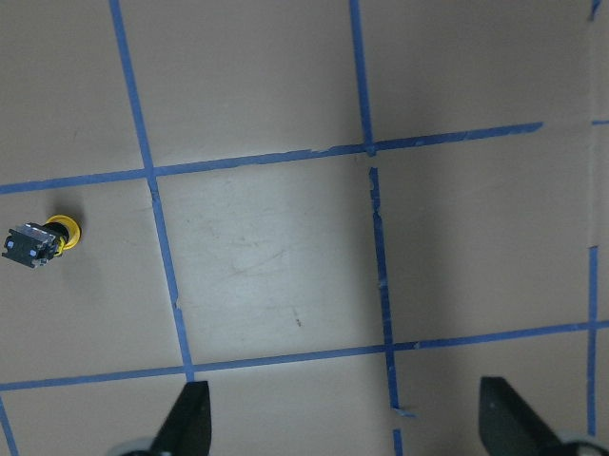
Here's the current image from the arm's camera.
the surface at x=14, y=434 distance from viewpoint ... 22 in
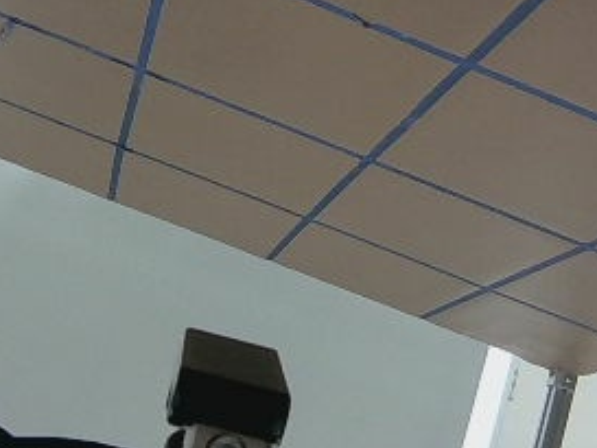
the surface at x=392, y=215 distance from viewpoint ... 44 in
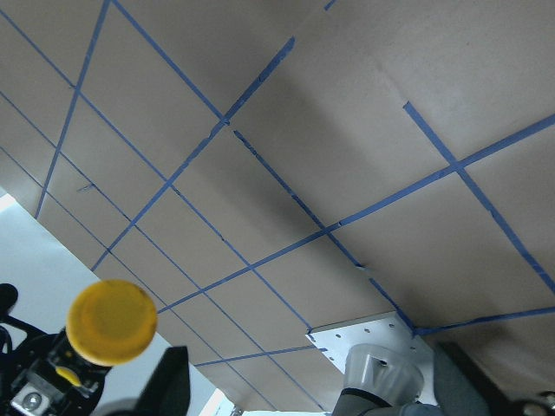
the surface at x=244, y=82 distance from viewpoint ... 22 in
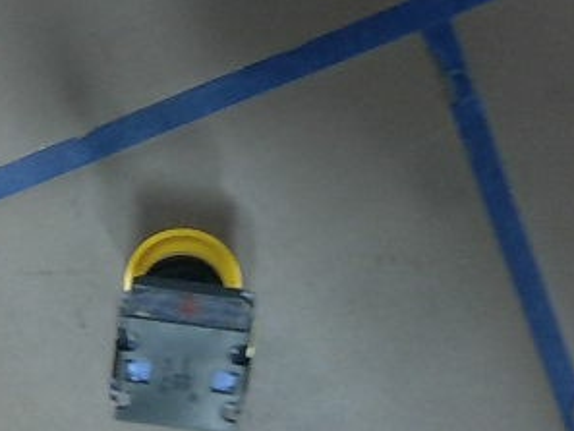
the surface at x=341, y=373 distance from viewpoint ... 12 in
